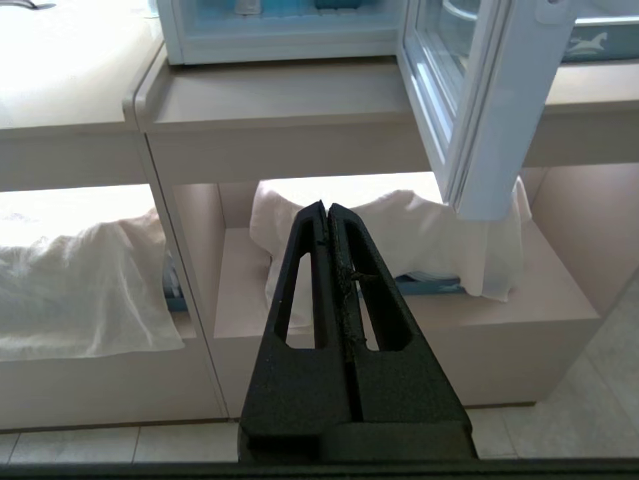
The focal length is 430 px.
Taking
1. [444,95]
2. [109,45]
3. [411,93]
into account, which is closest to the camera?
[444,95]

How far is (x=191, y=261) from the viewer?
73.8cm

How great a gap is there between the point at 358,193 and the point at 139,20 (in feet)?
1.87

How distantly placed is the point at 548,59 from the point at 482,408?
3.697ft

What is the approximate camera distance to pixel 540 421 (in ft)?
3.92

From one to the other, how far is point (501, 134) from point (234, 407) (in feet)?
3.22

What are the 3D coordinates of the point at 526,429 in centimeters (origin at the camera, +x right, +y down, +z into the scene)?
(54.9, 50.4, 117.8)

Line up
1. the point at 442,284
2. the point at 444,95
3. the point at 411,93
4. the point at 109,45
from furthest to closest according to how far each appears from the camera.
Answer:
the point at 442,284
the point at 109,45
the point at 411,93
the point at 444,95

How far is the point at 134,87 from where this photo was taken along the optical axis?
1.813 feet

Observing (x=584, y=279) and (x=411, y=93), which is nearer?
(x=411, y=93)

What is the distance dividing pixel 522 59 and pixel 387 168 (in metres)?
0.34

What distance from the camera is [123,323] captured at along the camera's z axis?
0.86 metres

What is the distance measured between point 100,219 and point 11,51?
336 millimetres

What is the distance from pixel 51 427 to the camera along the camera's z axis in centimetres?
111.6

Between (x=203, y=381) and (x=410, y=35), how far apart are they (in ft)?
2.74

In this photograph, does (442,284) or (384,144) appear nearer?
(384,144)

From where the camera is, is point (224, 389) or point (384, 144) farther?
point (224, 389)

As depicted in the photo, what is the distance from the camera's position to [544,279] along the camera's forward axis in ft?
3.35

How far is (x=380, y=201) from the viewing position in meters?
0.84

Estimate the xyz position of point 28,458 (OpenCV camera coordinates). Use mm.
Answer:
(-755, 566, 1063)

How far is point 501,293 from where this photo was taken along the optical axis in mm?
949

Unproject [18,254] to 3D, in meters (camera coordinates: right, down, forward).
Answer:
(-0.606, 0.029, 0.826)

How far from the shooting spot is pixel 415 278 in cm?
95.9
